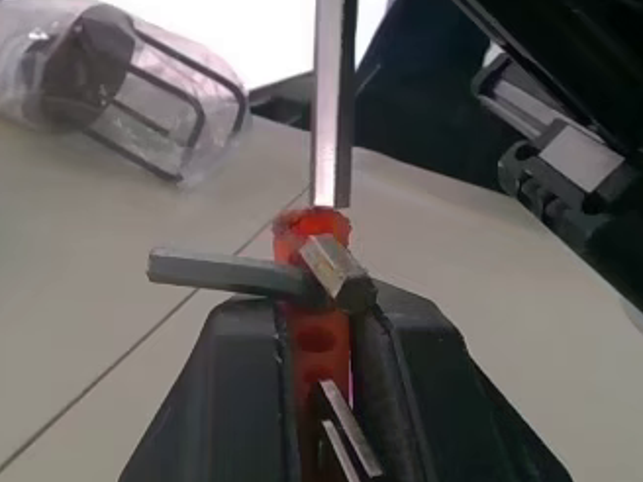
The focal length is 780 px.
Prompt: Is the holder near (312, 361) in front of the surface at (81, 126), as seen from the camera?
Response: Yes

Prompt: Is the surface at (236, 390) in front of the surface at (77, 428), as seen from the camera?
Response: Yes

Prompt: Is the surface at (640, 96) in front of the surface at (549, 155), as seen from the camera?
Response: Yes

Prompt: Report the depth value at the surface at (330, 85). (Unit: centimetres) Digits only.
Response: 8.9

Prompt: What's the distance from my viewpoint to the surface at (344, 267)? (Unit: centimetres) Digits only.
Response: 8.9

